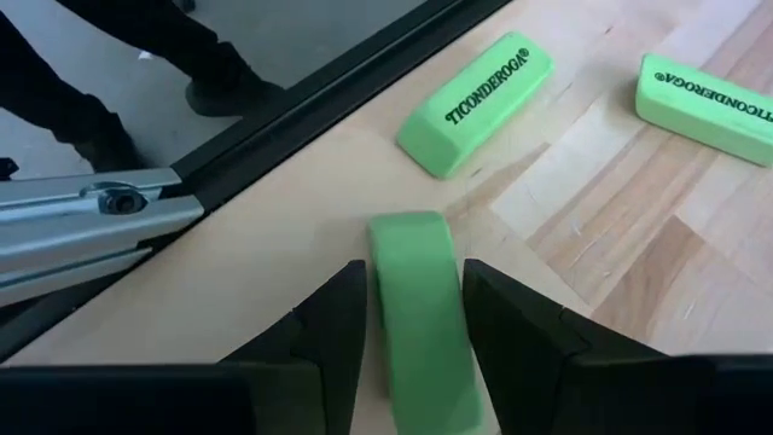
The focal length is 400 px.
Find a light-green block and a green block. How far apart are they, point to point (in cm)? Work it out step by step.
Light-green block: pixel (436, 396), depth ≈ 9.5 cm
Green block: pixel (468, 109), depth ≈ 12.2 cm
Offset in the image plane ≈ 7.8 cm
Depth offset = 12.2 - 9.5 = 2.7 cm
Distance = sqrt(offset in the image plane^2 + depth offset^2) = sqrt(7.8^2 + 2.7^2) = 8.3 cm
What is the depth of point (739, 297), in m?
0.12
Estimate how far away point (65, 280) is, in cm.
9.3
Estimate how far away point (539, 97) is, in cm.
14.0
